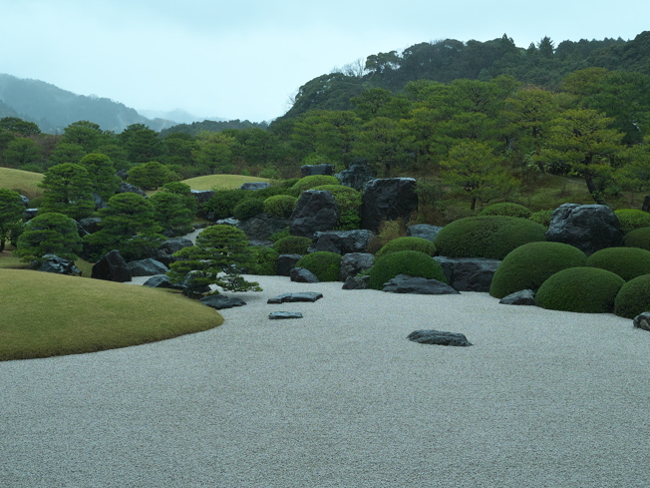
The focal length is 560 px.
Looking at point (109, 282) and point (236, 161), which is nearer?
point (109, 282)

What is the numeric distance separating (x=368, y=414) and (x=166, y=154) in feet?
141

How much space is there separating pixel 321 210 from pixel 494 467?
15878 millimetres

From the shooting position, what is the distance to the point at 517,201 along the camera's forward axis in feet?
75.8

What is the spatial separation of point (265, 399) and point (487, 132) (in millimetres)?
23669

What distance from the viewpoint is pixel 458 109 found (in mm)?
26958

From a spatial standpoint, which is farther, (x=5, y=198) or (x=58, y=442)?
(x=5, y=198)

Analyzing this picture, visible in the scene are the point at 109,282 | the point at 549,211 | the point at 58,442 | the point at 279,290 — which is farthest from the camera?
the point at 549,211

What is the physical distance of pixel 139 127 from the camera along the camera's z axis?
148 ft

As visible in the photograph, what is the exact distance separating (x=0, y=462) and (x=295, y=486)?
225 cm

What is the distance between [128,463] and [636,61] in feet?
196

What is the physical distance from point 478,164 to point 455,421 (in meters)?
17.0

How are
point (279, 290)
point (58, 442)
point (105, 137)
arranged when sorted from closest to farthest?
1. point (58, 442)
2. point (279, 290)
3. point (105, 137)

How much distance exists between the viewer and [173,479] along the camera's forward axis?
158 inches

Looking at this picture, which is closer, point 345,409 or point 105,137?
point 345,409

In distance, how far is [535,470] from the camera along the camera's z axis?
413 cm

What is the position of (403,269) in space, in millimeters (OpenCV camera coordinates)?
(1798, 566, 12883)

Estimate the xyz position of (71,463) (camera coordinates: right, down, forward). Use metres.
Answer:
(-1.86, 1.59, 4.31)

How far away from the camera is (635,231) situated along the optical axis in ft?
45.9

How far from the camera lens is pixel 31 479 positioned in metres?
4.07

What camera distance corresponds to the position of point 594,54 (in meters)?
57.6

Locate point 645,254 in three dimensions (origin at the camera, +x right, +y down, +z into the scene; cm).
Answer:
(656, 20, 1138)

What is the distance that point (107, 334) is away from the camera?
8.18 metres
